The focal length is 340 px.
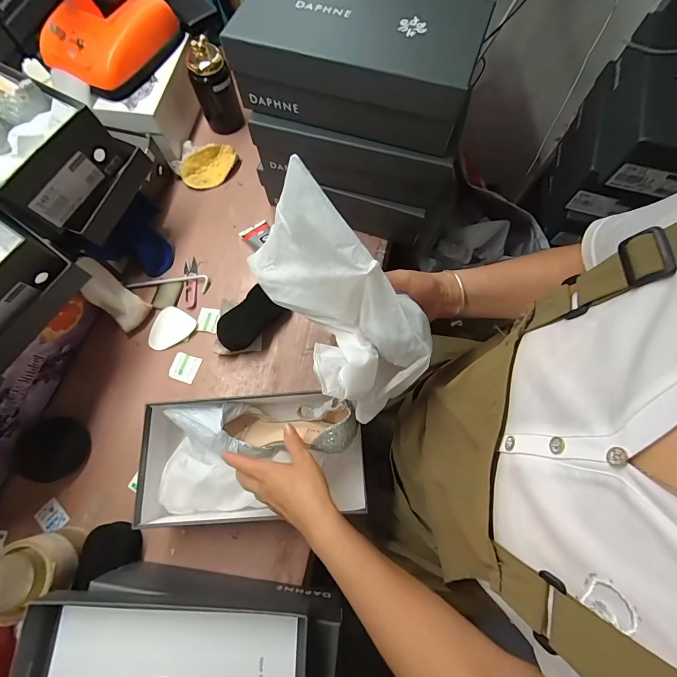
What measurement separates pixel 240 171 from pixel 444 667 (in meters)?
0.782

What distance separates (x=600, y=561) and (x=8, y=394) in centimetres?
67.8

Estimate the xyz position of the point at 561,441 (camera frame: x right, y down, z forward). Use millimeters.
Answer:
(153, 71, 241)

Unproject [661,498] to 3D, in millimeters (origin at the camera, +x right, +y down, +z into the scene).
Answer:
(168, 83, 184)

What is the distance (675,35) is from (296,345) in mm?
881

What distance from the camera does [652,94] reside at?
52.4cm

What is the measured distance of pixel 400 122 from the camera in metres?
0.426

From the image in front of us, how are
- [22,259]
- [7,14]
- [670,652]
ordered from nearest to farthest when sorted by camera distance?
[670,652], [22,259], [7,14]

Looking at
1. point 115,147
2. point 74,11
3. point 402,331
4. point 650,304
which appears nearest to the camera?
point 650,304

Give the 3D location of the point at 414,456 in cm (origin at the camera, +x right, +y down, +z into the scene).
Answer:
(10.0, 15.5, 46.0)

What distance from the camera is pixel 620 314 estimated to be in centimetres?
23.6

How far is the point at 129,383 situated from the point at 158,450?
0.141 m

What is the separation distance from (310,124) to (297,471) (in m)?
0.459

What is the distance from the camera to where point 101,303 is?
0.560 m

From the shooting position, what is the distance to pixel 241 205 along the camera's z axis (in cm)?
67.7

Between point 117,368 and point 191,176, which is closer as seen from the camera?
point 117,368

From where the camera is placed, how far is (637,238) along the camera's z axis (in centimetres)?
23.7

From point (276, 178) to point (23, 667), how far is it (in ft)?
2.302

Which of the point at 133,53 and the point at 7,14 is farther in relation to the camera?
the point at 7,14

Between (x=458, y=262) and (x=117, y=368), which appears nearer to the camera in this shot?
(x=117, y=368)

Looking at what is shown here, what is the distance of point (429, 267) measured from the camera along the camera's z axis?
710 mm

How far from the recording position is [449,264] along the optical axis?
29.01 inches

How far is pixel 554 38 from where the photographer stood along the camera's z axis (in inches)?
27.21
